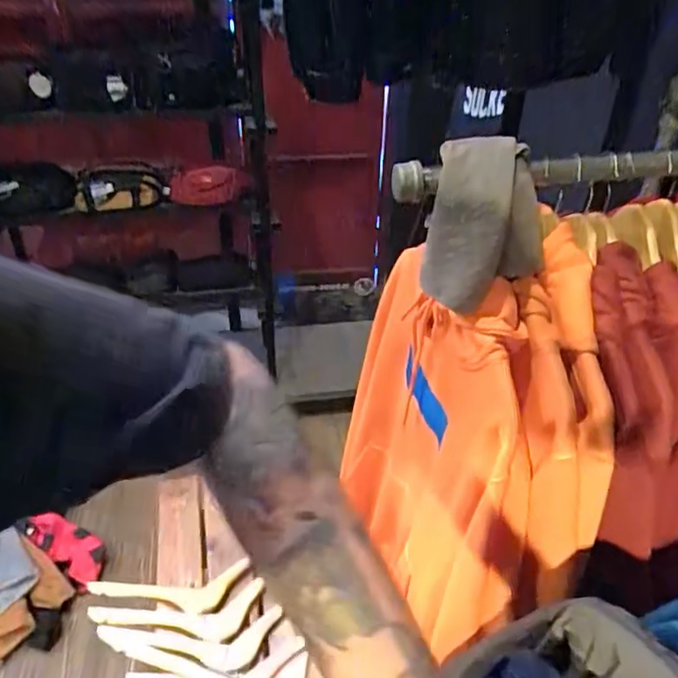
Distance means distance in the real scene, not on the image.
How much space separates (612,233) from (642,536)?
358 mm

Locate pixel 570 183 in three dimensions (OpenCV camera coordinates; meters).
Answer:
(0.267, -0.179, 0.674)

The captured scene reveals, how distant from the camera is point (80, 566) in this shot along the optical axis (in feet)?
5.353

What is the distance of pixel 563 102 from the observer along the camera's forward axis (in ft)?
3.102

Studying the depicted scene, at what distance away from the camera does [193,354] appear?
1.019 ft

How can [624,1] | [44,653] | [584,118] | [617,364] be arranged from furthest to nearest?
[44,653]
[584,118]
[624,1]
[617,364]

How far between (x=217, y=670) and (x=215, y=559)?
0.214 m

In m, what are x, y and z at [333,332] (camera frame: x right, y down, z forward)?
(-0.025, -0.029, 2.555)

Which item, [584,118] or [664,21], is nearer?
[664,21]

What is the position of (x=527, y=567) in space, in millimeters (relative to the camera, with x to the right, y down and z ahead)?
(216, 263, 674)

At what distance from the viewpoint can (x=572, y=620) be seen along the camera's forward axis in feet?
1.474

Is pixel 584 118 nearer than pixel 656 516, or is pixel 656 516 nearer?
pixel 656 516

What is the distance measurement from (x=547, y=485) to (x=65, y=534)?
1531 millimetres

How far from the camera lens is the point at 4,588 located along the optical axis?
150.1 centimetres

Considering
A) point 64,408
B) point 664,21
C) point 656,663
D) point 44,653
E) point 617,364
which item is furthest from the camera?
point 44,653

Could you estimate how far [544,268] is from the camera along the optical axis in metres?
0.664

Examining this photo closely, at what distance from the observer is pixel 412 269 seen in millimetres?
883

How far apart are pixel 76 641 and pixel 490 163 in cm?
151.9

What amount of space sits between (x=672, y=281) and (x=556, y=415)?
0.222m

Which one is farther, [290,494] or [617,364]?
[617,364]

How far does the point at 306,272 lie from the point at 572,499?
1.919 m

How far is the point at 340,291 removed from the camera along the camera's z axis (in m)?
2.479

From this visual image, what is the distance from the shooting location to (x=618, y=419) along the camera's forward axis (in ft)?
2.108
